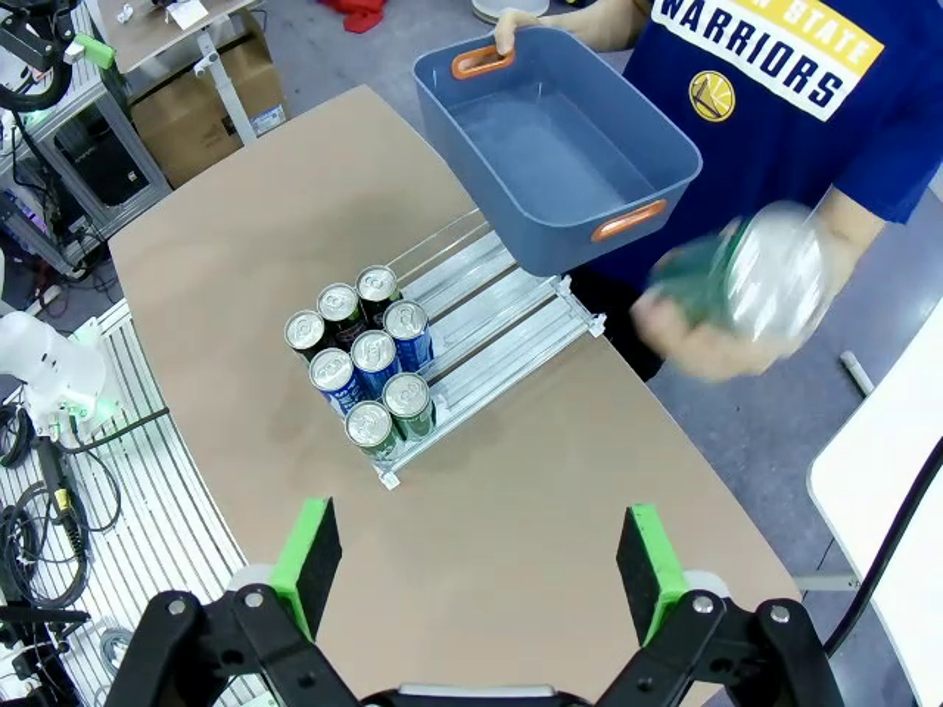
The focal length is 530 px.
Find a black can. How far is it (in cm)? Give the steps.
Location: (339, 302)
Endpoints: (325, 324), (361, 307)
Size in the image = √((361 − 325)² + (324 − 307)²) = 40 px
Physical size ≈ 4.9 cm
Distance = focal length × physical size ÷ size in the image = 530 × 4.9 ÷ 40 = 64.9 cm
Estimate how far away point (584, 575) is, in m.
0.643
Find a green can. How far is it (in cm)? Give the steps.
Location: (369, 423)
Endpoints: (358, 446), (389, 415)
Size in the image = √((389 − 358)² + (446 − 415)²) = 44 px
Physical size ≈ 4.8 cm
Distance = focal length × physical size ÷ size in the image = 530 × 4.8 ÷ 44 = 57.8 cm
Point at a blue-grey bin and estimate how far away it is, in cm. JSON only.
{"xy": [565, 155], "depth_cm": 55.9}
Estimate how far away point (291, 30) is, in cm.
226.7
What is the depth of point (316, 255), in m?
0.805
